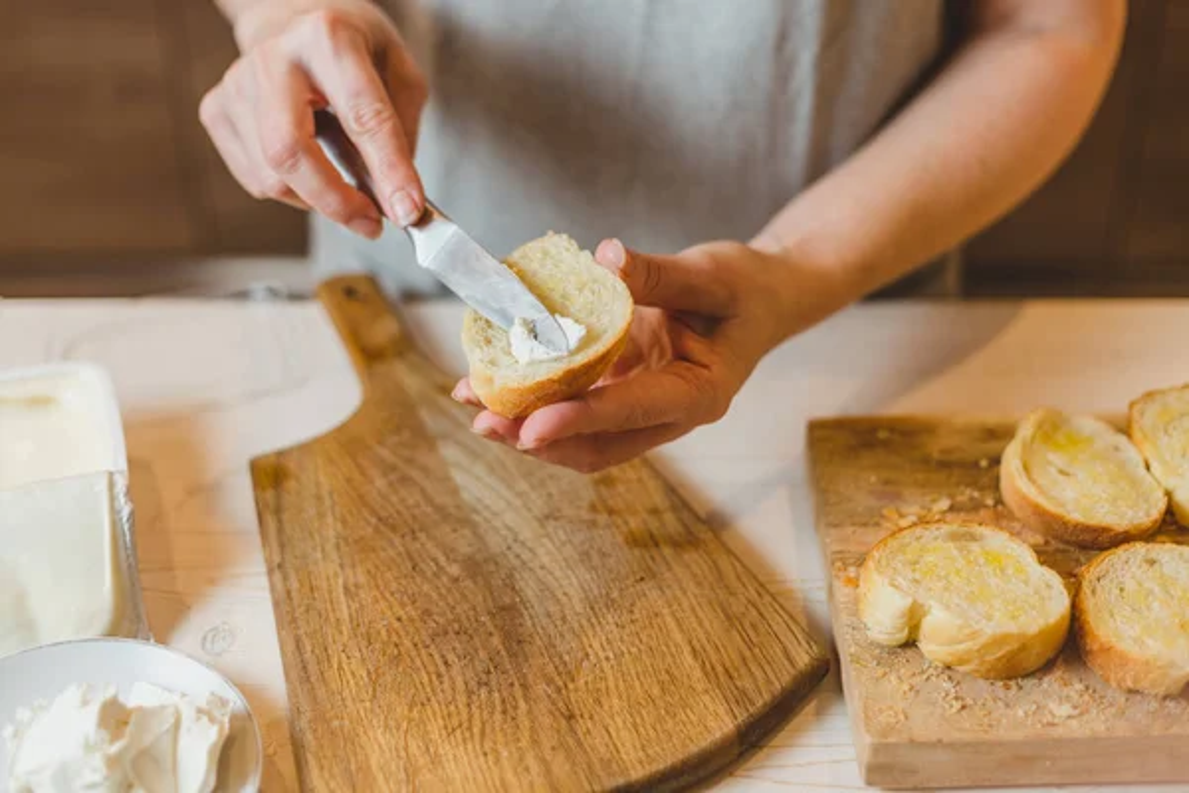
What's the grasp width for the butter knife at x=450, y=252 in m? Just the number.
0.021
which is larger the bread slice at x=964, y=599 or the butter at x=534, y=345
bread slice
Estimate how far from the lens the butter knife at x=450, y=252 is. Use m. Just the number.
0.762
